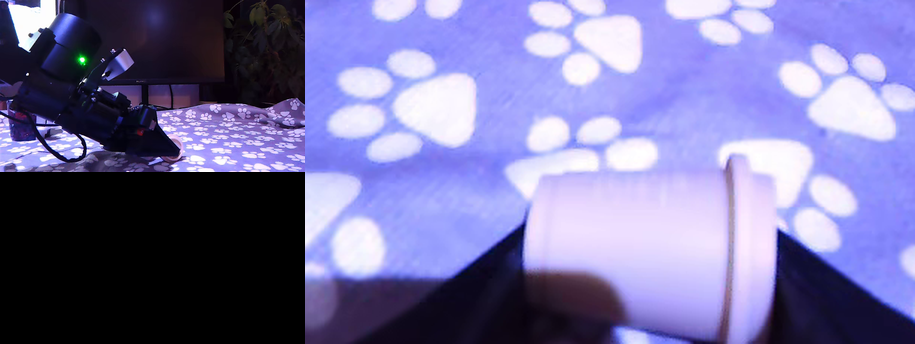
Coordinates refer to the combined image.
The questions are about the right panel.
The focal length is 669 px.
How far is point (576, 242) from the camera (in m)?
0.112
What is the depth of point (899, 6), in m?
0.198
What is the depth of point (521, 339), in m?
0.113
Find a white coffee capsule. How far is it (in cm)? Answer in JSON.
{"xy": [633, 245], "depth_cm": 11.1}
